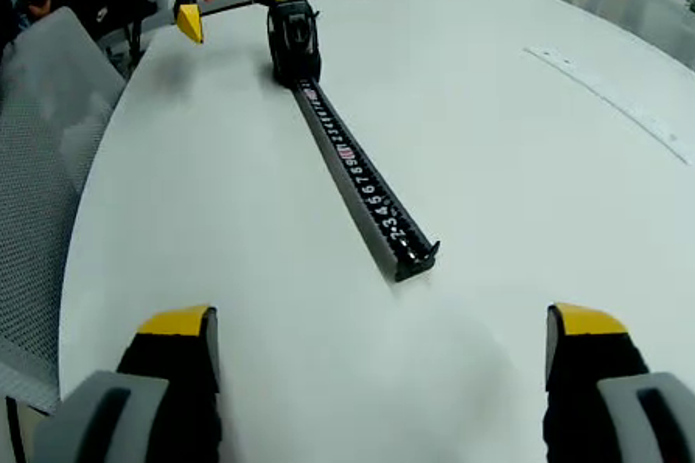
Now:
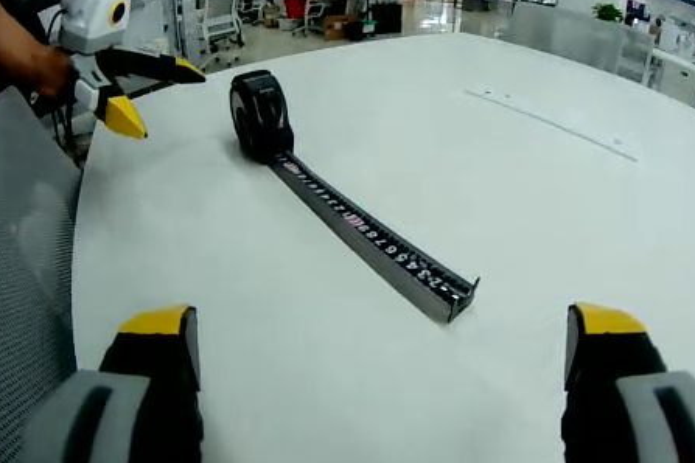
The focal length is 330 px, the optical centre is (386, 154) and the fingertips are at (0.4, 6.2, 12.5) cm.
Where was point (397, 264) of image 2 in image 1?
[366, 207]
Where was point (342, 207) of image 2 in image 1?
[341, 138]
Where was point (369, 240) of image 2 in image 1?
[350, 175]
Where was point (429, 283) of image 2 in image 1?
[391, 234]
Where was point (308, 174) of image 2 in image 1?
[323, 102]
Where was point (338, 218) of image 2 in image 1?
[331, 148]
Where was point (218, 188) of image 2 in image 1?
[238, 101]
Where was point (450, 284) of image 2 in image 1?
[411, 240]
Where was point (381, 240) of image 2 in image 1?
[364, 177]
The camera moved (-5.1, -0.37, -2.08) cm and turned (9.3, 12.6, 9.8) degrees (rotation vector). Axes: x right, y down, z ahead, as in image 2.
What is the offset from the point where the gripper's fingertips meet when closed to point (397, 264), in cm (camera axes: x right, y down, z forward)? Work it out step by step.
In image 1: (366, 207)
Lens distortion: small
Corrected for the turn = (366, 207) rotated by (-9.3, -12.6, -9.8) degrees = (304, 276)
Shift in x = 304 - 397 = -93 px
Pixels from centre = 304 - 386 = -82 px
Depth = (focal length × move right - pixels from centre × move ahead) / shift = (330 × (-5.1) - (-82) × (-2.08)) / (-93) = (-1683 - 170.56) / (-93) = -1853.56 / (-93) = 19.9 cm
Right of the camera ≈ 0.7 cm
Down from the camera ≈ 7.0 cm
From the fingertips = (right, down, depth) - fingertips = (0.7, 7.0, 19.9) - (0.4, 6.2, 12.5) = (0.3, 0.8, 7.4) cm
Between the fingers? no
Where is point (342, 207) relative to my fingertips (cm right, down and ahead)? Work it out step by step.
In image 1: (341, 138)
Lens distortion: small
Corrected for the turn = (341, 138) rotated by (-9.3, -12.6, -9.8) degrees = (266, 207)
Shift in x = 266 - 342 = -76 px
Pixels from centre = 266 - 386 = -120 px
Depth = (focal length × move right - pixels from centre × move ahead) / shift = (330 × (-5.1) - (-120) × (-2.08)) / (-76) = (-1683 - 249.6) / (-76) = -1932.6 / (-76) = 25.4 cm
Right of the camera = (x - centre x) × depth / focal length = (342 - 386) × 25.4 / 330 = -3.4 cm
Down from the camera = (y - centre y) × depth / focal length = (207 - 154) × 25.4 / 330 = 4.1 cm
From the fingertips = (right, down, depth) - fingertips = (-3.4, 4.1, 25.4) - (0.4, 6.2, 12.5) = (-3.8, -2.1, 12.9) cm
Between the fingers? no
